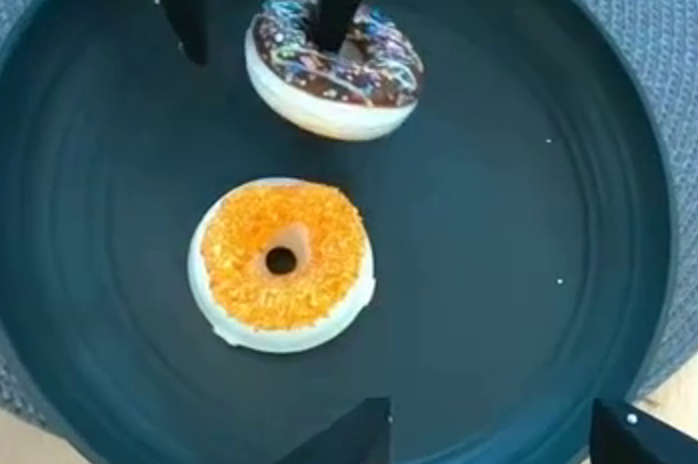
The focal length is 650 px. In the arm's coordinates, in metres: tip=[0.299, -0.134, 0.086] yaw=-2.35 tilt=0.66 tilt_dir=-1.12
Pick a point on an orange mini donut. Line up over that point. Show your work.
Orange mini donut: at (283, 253)
Spot straight below the gripper: (381, 458)
Offset right in the picture ~ -0.034 m
Offset up in the picture ~ 0.051 m
Picture right, in the arm's axes = (cos(yaw), sin(yaw)) = (cos(-2.35), sin(-2.35)) = (-0.703, -0.711)
Picture up, in the arm's axes = (-sin(yaw), cos(yaw)) = (0.711, -0.703)
Move = offset right * picture right + offset up * picture up = -0.034 * (-0.703, -0.711) + 0.051 * (0.711, -0.703) = (0.060, -0.012) m
New position = tip + move = (0.299, -0.134) + (0.060, -0.012) = (0.359, -0.146) m
Length of the move = sqrt(0.060**2 + (-0.012)**2) = 0.061 m
Lined up before the move (within 0.02 m)? 0.061 >= 0.02, so no
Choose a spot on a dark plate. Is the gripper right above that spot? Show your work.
Dark plate: at (509, 193)
Spot straight below the gripper: (381, 458)
Offset right in the picture ~ 0.037 m
Offset up in the picture ~ 0.085 m
Picture right, in the arm's axes = (cos(yaw), sin(yaw)) = (cos(-2.35), sin(-2.35)) = (-0.703, -0.711)
Picture up, in the arm's axes = (-sin(yaw), cos(yaw)) = (0.711, -0.703)
Move = offset right * picture right + offset up * picture up = 0.037 * (-0.703, -0.711) + 0.085 * (0.711, -0.703) = (0.034, -0.086) m
New position = tip + move = (0.299, -0.134) + (0.034, -0.086) = (0.333, -0.220) m
Length of the move = sqrt(0.034**2 + (-0.086)**2) = 0.092 m
Lined up (within 0.02 m)? 0.092 >= 0.02, so no
